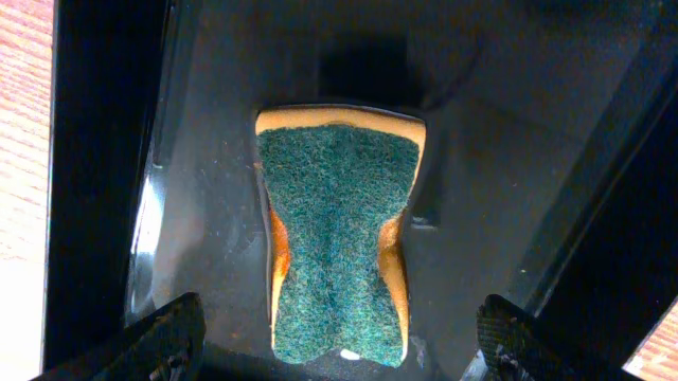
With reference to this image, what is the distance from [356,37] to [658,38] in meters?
0.106

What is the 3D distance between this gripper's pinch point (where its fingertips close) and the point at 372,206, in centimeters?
3.6

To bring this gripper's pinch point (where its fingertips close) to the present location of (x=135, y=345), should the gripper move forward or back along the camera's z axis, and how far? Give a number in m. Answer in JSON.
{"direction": "back", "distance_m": 0.030}

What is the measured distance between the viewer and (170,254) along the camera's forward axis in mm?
150

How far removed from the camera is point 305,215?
0.380 feet

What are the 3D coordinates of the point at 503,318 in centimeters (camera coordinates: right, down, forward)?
(3.8, 3.0, 8.3)

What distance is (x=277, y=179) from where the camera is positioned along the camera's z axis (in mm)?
113

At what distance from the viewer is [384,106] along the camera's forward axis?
0.129 metres

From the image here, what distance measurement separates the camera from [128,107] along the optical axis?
11.9cm

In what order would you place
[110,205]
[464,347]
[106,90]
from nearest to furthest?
1. [106,90]
2. [110,205]
3. [464,347]

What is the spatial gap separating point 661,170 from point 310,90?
0.129m

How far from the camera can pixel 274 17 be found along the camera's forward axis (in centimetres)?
12.0

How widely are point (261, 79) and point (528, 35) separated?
97mm

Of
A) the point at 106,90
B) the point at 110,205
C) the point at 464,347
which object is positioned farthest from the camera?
the point at 464,347

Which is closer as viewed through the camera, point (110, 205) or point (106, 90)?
point (106, 90)

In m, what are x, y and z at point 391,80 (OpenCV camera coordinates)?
(0.016, -0.041, 0.126)

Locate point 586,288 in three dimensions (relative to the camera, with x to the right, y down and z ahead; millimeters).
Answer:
(93, 38, 133)

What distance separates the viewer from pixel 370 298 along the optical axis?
12.1cm

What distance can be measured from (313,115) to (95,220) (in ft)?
0.288

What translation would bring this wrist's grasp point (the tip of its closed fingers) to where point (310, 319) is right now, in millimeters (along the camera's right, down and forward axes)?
(-12, 12, 28)

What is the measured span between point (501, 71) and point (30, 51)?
17.4cm

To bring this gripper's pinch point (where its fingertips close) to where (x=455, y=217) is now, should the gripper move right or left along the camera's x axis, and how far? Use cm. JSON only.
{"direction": "right", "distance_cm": 4.5}

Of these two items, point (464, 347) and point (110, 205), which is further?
point (464, 347)

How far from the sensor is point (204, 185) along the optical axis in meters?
0.140

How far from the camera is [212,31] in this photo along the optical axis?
0.121 m

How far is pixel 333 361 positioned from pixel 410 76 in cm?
13.5

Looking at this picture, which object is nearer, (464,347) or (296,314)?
(296,314)
